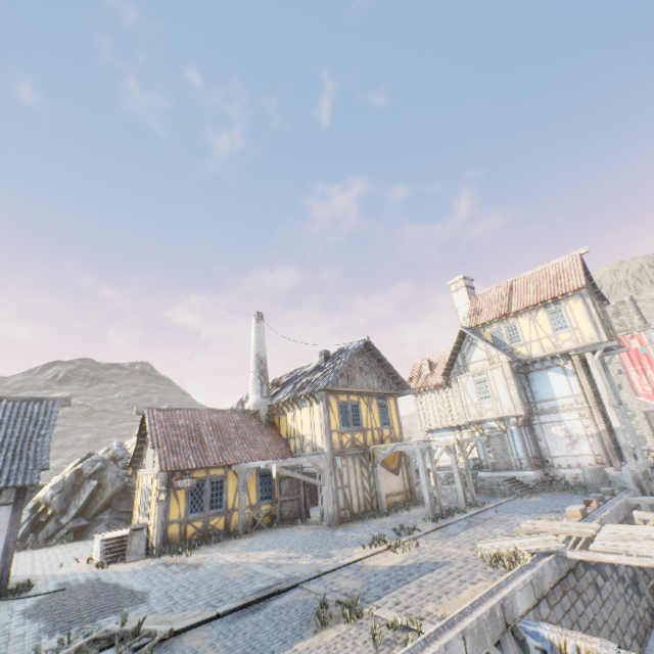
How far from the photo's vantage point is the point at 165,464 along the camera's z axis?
44.1 ft

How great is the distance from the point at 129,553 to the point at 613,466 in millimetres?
21646

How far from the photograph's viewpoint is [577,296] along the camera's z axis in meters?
17.9

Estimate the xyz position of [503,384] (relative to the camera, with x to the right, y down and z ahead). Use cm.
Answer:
(1060, 347, 1967)

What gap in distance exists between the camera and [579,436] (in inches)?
683

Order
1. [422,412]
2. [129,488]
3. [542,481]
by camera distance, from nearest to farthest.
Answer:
[542,481] → [129,488] → [422,412]

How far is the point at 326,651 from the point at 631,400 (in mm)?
52711

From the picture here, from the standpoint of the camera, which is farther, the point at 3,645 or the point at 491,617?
the point at 3,645

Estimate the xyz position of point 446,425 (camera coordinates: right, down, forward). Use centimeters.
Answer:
(864, 715, 2372)

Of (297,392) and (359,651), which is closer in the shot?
(359,651)

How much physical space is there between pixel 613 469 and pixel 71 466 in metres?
31.3

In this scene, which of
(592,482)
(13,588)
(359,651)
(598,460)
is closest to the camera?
(359,651)

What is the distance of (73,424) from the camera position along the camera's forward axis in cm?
7006

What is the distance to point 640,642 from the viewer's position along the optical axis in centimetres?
905

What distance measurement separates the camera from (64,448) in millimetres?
58438

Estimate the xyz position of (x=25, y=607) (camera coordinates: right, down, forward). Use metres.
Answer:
(-7.85, 7.29, 8.50)

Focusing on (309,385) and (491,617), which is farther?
(309,385)

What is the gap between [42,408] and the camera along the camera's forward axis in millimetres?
12578

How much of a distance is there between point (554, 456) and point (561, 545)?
1204 centimetres

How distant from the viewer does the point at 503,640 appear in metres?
6.00

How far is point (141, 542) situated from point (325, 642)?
10674 millimetres

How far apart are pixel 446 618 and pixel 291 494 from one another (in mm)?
11570

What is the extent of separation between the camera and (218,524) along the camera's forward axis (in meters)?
14.2
